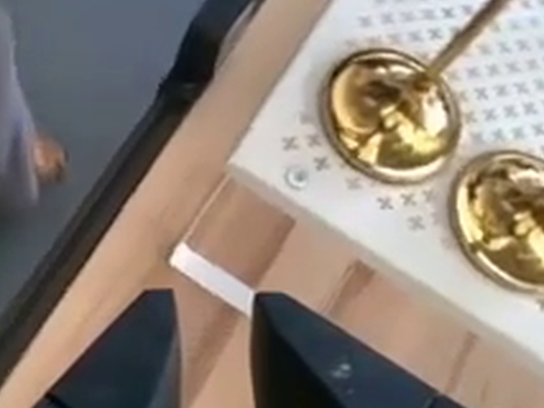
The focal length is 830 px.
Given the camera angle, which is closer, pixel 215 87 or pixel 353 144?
pixel 353 144

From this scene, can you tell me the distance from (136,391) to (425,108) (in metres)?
0.33

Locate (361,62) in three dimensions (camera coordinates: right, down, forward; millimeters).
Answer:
(40, -66, 391)

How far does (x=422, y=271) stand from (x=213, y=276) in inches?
6.57

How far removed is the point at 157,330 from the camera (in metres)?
0.09

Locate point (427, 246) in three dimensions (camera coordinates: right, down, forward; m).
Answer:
(0.065, 0.018, 0.373)

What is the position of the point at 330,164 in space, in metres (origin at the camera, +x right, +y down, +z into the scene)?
(0.024, -0.018, 0.373)

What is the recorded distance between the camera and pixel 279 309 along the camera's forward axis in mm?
99

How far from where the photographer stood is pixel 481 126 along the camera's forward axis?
40.6 centimetres

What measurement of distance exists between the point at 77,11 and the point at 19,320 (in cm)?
111.3

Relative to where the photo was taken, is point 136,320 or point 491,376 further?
point 491,376

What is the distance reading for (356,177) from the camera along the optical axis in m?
0.37

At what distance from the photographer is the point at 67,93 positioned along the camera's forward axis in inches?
55.36

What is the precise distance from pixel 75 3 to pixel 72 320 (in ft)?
3.68

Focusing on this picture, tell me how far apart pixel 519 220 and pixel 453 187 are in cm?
3.1

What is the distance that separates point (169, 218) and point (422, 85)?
19.3 cm

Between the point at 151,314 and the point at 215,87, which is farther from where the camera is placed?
the point at 215,87

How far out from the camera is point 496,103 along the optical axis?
0.41m

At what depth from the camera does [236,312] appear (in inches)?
19.60

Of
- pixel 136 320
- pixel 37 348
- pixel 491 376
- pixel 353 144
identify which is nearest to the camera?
pixel 136 320

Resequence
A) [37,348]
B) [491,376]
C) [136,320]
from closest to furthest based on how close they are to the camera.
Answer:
[136,320], [37,348], [491,376]

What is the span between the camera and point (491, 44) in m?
0.43

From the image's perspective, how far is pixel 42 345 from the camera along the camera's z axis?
0.46m
